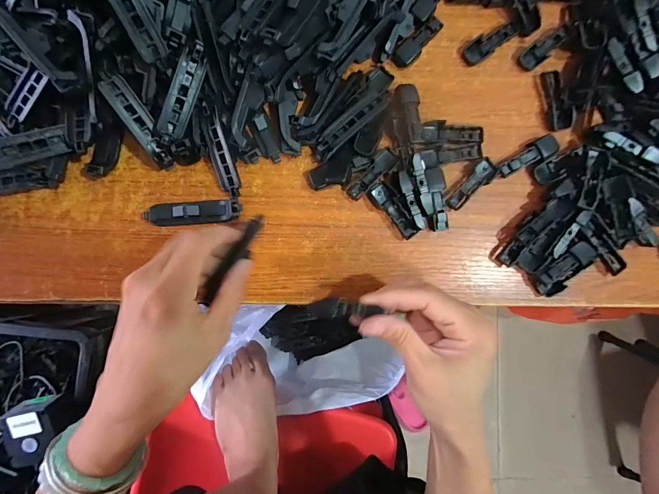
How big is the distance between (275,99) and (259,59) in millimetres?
28

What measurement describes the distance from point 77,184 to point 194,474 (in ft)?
1.309

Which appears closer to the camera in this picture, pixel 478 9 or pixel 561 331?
pixel 478 9

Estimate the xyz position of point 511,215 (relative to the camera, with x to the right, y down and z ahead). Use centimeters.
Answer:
(15.3, -2.6, 30.0)

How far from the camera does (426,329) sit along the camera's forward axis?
253mm

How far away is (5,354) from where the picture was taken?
21.93 inches

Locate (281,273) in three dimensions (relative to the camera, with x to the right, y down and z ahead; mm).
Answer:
(-39, 21, 282)

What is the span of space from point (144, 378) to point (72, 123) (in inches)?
7.55

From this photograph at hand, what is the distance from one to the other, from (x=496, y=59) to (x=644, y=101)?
0.123m

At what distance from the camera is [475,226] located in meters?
0.299

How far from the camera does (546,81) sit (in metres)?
0.304

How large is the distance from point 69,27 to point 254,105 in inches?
5.09

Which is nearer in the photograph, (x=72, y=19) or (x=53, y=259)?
(x=72, y=19)

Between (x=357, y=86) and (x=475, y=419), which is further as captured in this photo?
(x=357, y=86)

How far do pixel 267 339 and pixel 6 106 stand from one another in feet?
1.714

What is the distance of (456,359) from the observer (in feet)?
0.705

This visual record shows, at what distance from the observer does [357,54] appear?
272mm

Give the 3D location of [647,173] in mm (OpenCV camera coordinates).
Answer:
(257, -60, 293)

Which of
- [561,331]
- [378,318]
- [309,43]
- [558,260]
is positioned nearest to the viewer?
[378,318]

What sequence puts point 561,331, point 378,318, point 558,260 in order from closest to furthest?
point 378,318
point 558,260
point 561,331

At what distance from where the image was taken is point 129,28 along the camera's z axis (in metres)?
0.227

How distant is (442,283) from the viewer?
0.294 metres

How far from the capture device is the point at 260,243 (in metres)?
0.281
